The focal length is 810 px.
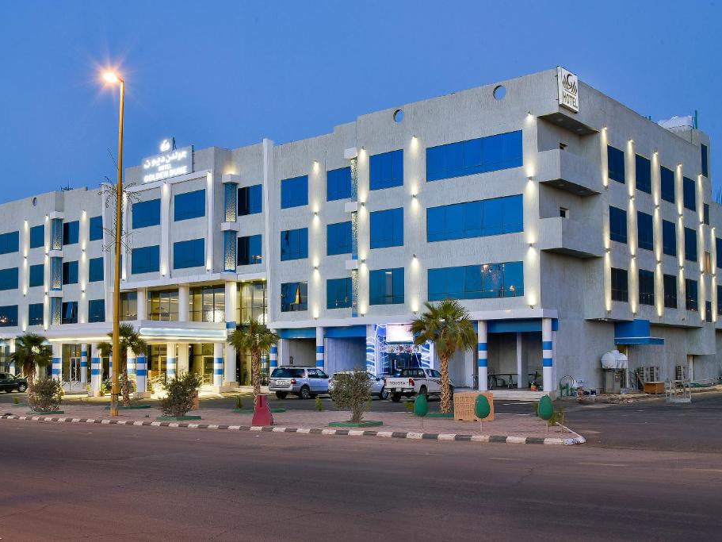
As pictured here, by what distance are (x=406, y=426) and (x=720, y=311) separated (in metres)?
47.4

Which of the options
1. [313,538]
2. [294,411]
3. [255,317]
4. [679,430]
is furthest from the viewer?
[255,317]

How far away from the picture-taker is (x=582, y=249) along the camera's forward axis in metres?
44.0

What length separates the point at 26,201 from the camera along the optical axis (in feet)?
247

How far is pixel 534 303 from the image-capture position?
42.7 m

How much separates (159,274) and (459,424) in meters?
40.4

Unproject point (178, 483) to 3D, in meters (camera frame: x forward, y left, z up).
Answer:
(13.17, 2.94, -3.43)

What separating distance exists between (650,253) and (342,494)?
4451 cm

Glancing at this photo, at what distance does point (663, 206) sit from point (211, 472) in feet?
152

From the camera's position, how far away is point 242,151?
58294mm

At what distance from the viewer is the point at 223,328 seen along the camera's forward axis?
191 ft

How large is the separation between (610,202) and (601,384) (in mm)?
10828

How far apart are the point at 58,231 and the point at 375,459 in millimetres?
62124

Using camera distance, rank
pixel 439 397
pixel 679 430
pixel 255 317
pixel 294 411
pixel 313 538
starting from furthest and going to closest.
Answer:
pixel 255 317 > pixel 439 397 > pixel 294 411 > pixel 679 430 > pixel 313 538

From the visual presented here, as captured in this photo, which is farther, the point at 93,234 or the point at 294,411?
the point at 93,234

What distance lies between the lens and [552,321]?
142 feet

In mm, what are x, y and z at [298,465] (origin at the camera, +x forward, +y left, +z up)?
(15694, 1206, -3745)

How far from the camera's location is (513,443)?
67.2ft

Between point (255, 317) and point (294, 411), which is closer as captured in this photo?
point (294, 411)

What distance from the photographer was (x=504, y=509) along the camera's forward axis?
10337 mm

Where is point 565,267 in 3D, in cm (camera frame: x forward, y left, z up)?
(4538, -1149, 22)

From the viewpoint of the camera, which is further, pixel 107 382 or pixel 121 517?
pixel 107 382

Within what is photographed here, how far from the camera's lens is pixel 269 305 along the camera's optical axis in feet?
183
